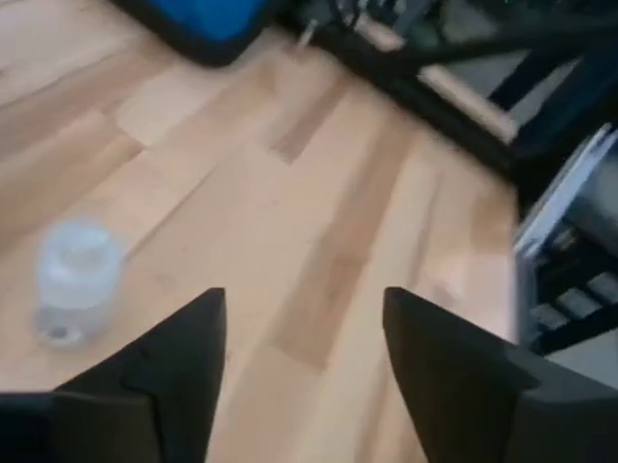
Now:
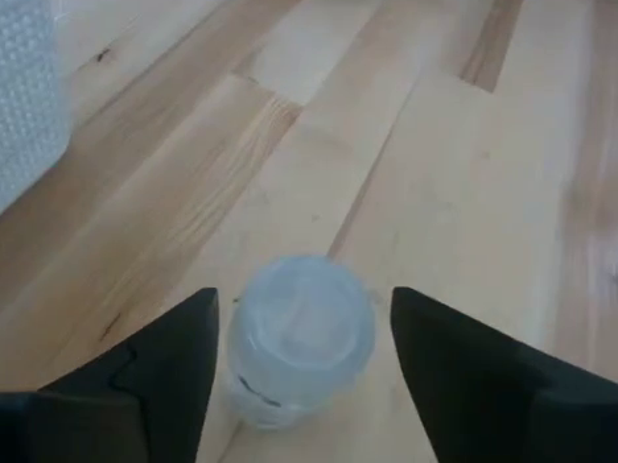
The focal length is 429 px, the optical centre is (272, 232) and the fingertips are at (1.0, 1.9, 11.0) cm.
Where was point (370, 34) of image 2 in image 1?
[213, 107]
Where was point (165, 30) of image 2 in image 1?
[53, 68]
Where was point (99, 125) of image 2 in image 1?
out of view
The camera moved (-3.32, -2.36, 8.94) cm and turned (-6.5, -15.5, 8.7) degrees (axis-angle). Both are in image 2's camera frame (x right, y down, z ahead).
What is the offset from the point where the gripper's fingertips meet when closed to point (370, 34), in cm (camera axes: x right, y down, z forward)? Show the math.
Match in image 1: (213, 107)
Lens distortion: small
Corrected for the turn = (213, 107) rotated by (6.5, 15.5, -8.7) degrees = (307, 55)
Shift in x = 307 − 370 = -63 px
Pixels from centre = 307 − 272 = 35 px
Depth = (focal length × move right − pixels from centre × move ahead) / shift = (429 × (-3.32) − 35 × 8.94) / (-63) = (-1424.28 − 312.9) / (-63) = -1737.18 / (-63) = 27.6 cm
Right of the camera ≈ 6.4 cm
Down from the camera ≈ -12.8 cm
From the fingertips = (right, down, depth) − fingertips = (6.4, -12.8, 27.6) − (1.0, 1.9, 11.0) = (5.4, -14.7, 16.6) cm
Between the fingers? no
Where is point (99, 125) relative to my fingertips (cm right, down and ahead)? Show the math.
Match in image 1: out of view, so can't triangulate
Estimated depth ≈ 19.6 cm
Right of the camera = (x − centre x) × depth / focal length = (99 − 272) × 19.6 / 429 = -7.9 cm
Down from the camera = (y − centre y) × depth / focal length = (125 − 232) × 19.6 / 429 = -4.9 cm
From the fingertips = (right, down, depth) − fingertips = (-7.9, -4.9, 19.6) − (1.0, 1.9, 11.0) = (-8.9, -6.8, 8.6) cm
Between the fingers? no
